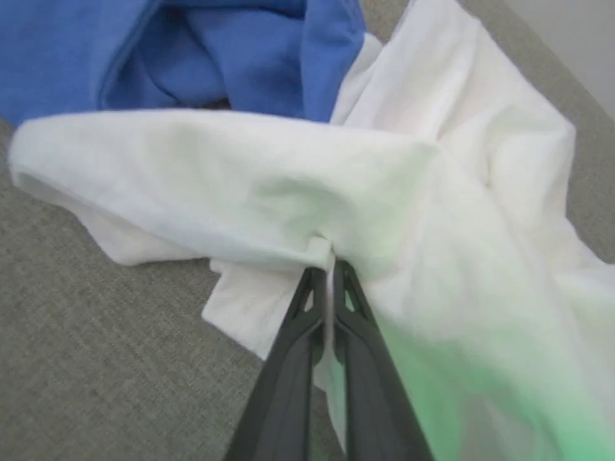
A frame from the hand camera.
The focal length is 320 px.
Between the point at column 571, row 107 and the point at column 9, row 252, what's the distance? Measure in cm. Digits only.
31.0
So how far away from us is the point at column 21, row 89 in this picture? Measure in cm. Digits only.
14.2
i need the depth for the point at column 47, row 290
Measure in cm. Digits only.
11.9
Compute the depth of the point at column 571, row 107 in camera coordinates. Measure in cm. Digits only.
19.9
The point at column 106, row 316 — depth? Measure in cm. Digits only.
11.8
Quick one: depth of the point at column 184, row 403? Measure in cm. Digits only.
11.2
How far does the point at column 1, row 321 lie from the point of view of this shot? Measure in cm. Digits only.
11.6
